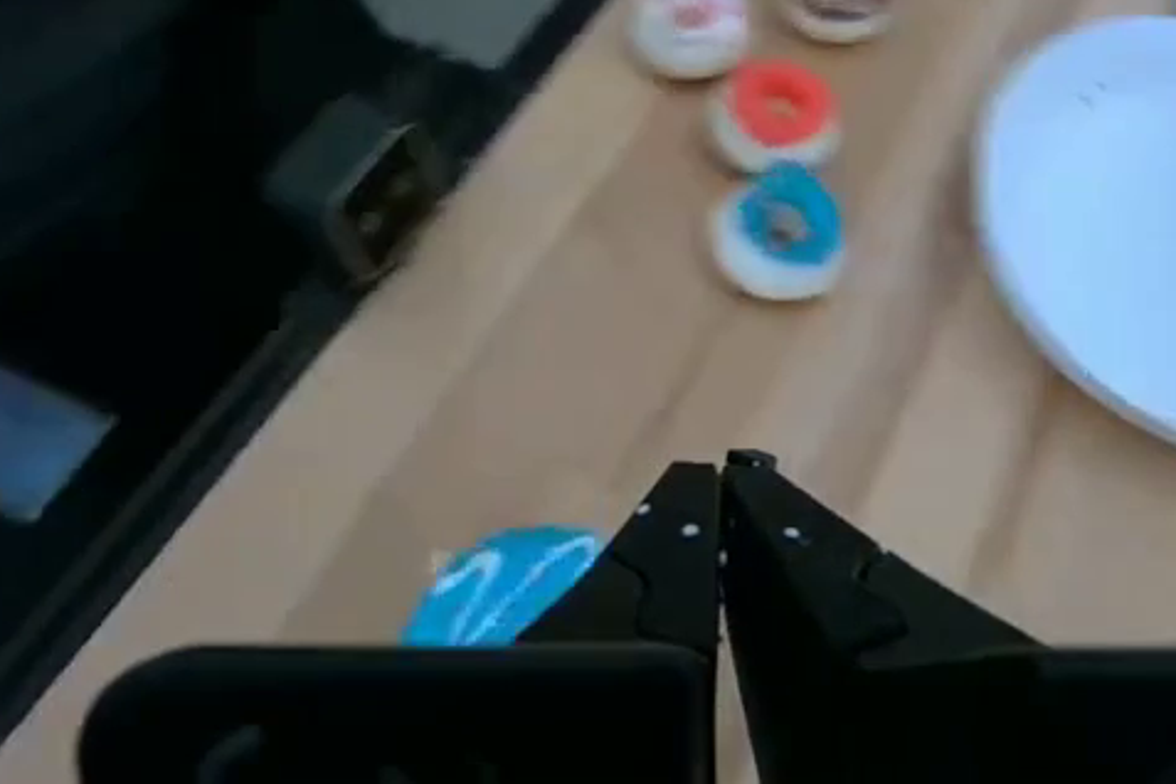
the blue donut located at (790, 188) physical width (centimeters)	3.9
